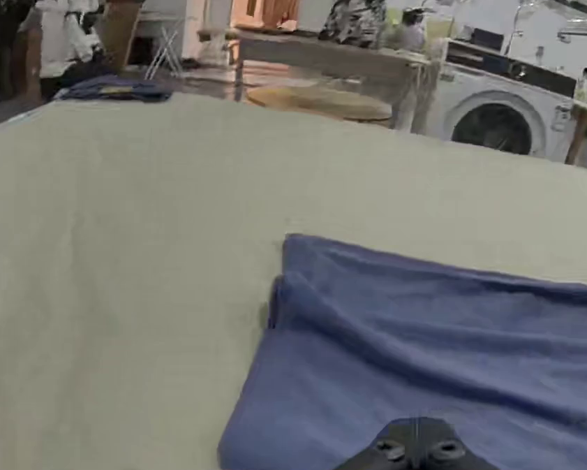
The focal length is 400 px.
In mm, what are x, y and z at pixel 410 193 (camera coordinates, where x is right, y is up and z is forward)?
(188, 68, 626)

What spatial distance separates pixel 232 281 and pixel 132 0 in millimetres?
5710

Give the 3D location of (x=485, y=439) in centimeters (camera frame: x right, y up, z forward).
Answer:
(13.1, -15.1, 23.9)

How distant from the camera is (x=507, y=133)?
56.57 inches

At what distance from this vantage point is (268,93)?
6.409 feet

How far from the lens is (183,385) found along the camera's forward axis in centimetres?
28.1

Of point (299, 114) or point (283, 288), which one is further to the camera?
point (299, 114)

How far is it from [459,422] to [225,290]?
23.6 centimetres

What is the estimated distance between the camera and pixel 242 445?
0.788 feet

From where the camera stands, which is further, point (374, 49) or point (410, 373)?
point (374, 49)

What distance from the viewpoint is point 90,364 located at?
0.287m

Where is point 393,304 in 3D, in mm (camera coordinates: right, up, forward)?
(93, -66, 366)

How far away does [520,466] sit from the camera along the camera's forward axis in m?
0.215

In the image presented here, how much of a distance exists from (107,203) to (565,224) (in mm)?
728

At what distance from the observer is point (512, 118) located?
54.95 inches

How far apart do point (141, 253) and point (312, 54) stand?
1343mm

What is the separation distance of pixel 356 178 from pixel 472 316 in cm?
35.3

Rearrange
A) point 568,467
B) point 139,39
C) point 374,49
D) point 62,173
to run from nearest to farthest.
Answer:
1. point 568,467
2. point 62,173
3. point 374,49
4. point 139,39

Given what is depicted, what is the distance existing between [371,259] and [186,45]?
6159mm

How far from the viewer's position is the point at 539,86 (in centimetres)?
128.6

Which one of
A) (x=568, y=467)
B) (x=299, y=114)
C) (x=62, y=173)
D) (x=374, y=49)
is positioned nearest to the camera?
(x=568, y=467)

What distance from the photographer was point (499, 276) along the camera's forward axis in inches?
15.98

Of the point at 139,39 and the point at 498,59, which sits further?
the point at 139,39
